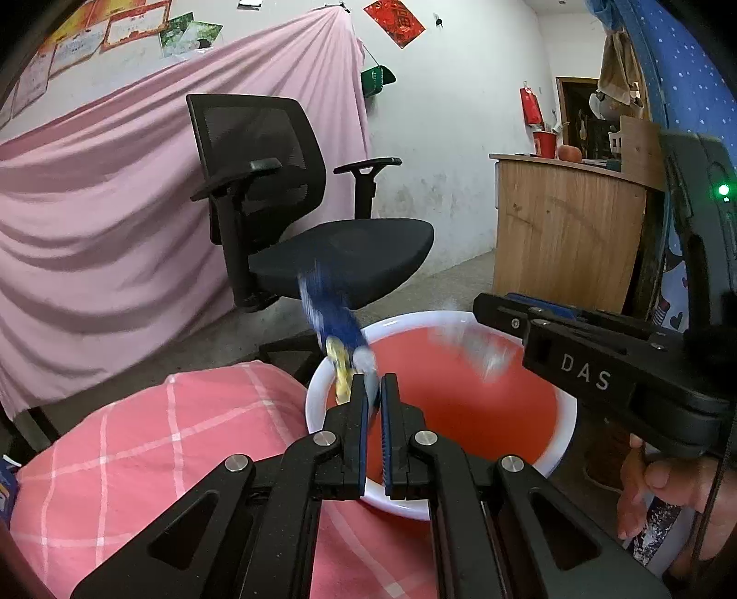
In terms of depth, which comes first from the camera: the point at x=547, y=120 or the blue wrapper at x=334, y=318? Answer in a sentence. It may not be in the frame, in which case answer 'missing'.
Checking the point at x=547, y=120 against the blue wrapper at x=334, y=318, the one with less depth is the blue wrapper at x=334, y=318.

